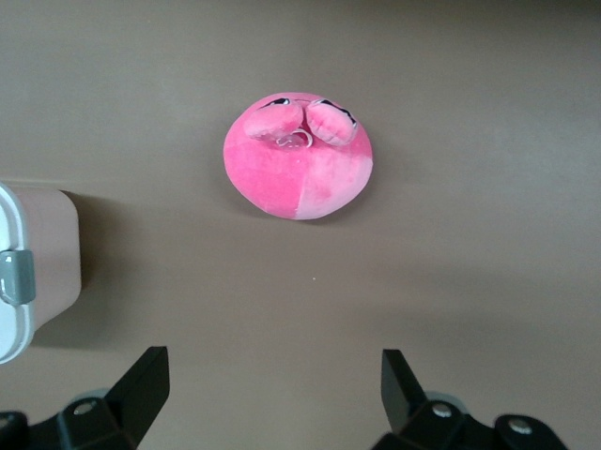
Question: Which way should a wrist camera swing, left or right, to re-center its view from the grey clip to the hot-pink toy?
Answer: right

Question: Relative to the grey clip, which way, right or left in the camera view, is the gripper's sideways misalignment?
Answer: right

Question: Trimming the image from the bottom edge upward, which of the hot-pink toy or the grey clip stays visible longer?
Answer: the hot-pink toy

